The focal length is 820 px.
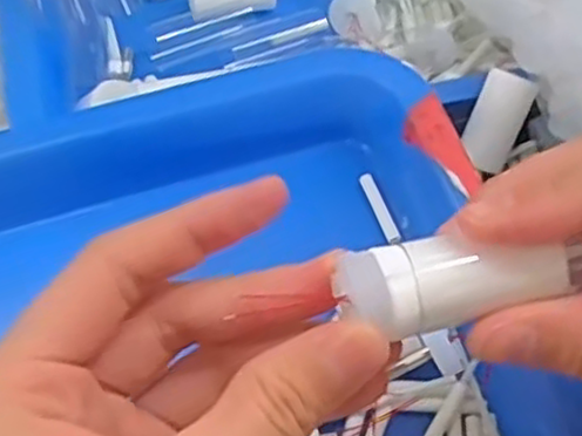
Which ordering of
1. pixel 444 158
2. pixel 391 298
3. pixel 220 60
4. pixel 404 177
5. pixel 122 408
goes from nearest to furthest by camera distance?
pixel 391 298, pixel 122 408, pixel 444 158, pixel 404 177, pixel 220 60

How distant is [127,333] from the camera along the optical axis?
0.626ft

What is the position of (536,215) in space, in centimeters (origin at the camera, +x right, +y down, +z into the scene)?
(5.0, -0.1, 16.3)

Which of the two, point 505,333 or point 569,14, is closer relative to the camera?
point 505,333

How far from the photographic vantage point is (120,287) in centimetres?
18.1

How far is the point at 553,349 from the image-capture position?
0.171 metres

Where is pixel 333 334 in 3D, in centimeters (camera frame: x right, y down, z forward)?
(0.9, 2.4, 16.8)

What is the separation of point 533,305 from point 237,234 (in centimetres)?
6.6

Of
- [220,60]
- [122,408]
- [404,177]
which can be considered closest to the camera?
[122,408]

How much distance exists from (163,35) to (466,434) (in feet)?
0.768

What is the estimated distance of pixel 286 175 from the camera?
33.3cm

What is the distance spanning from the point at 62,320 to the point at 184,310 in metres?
0.028

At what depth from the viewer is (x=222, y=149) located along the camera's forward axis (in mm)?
338

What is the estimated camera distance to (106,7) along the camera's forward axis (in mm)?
390

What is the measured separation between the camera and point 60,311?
0.174 metres

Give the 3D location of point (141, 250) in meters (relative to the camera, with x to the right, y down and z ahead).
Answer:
(-0.033, 0.007, 0.181)

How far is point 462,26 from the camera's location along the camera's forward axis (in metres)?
0.381

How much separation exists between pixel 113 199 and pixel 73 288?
0.163 meters

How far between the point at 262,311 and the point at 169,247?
0.025 m

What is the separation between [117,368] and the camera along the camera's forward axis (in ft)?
0.626

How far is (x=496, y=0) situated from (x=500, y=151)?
6.5cm

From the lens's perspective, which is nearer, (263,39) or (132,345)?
(132,345)
